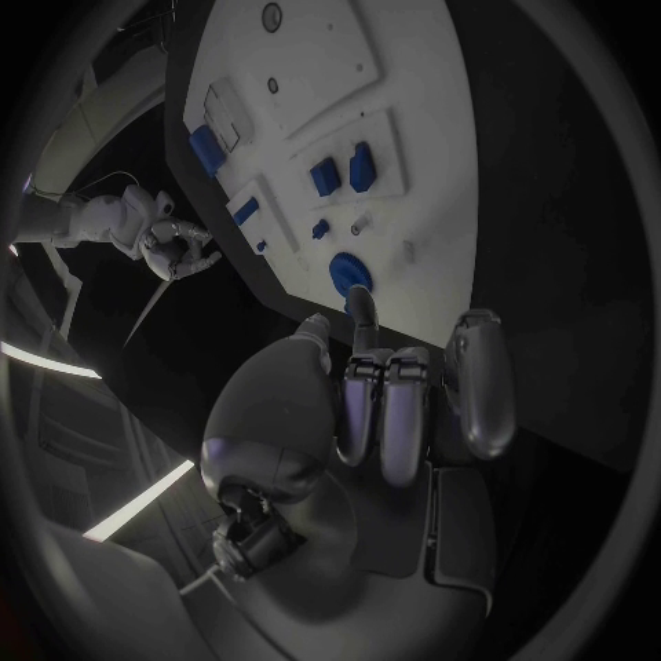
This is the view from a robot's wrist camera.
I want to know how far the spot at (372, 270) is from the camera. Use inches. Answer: 8.2 in
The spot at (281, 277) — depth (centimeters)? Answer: 39.3 cm
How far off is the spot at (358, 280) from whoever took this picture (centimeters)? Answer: 21.5 cm
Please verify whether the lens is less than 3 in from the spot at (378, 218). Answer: nope
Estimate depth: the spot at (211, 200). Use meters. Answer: 0.362 m
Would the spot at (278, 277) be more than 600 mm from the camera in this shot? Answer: nope
